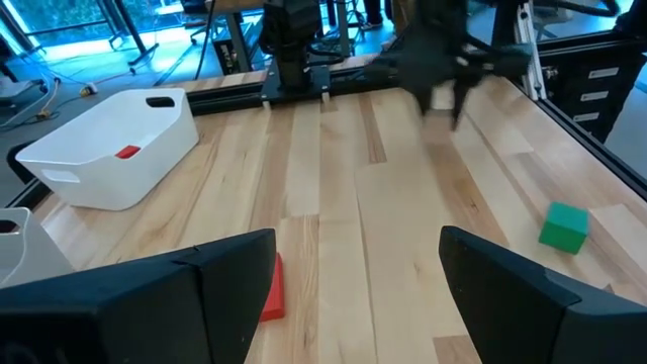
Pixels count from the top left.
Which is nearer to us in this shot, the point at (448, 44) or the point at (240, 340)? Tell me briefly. The point at (240, 340) is in front.
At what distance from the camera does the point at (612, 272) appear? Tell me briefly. 26.6 centimeters.
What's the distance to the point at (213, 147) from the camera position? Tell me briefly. That's 51.2 centimeters.
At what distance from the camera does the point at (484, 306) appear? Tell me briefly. 8.1 centimeters.
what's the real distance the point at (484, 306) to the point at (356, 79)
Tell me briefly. Just about 54.7 centimeters.
